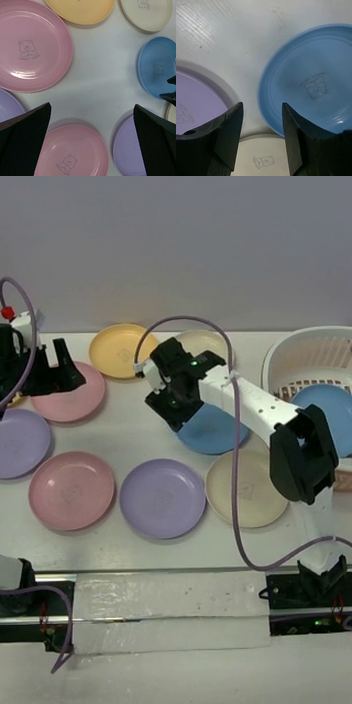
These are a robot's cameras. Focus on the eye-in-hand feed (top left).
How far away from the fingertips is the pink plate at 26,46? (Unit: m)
About 0.255 metres.
